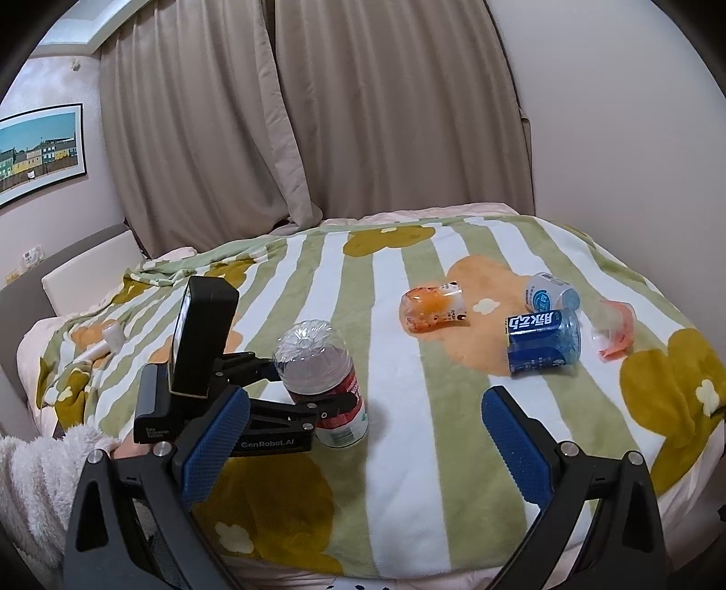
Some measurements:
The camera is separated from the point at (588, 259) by 40.3cm.
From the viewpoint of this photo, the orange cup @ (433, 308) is 36.5cm away.
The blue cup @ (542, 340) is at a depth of 24.9cm.
